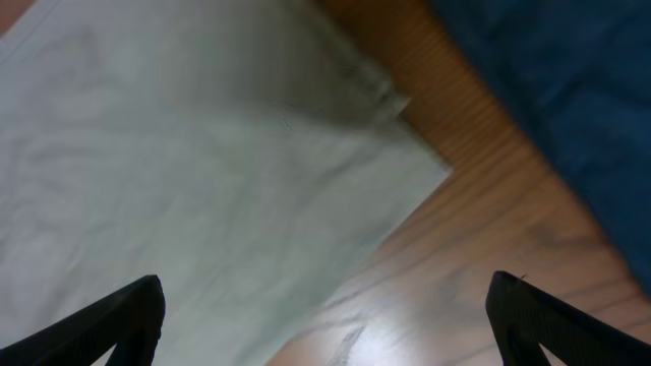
### Left or right: which way must the jaws travel to line up with the navy garment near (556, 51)? Tell me briefly.
Looks like right.

### Estimate the distance from the camera to the navy garment. I need it in mm. Tell me briefly.
Approximately 199 mm.

